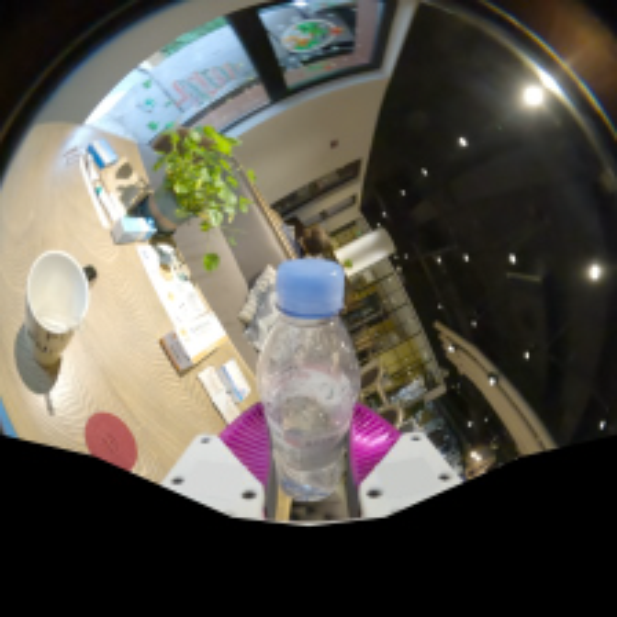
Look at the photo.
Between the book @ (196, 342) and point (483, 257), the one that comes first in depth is the book @ (196, 342).
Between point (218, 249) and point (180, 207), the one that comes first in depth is point (180, 207).
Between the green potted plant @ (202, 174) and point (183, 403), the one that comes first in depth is point (183, 403).
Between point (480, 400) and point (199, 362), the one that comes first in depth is point (199, 362).
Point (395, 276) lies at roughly 5648 mm from the camera.
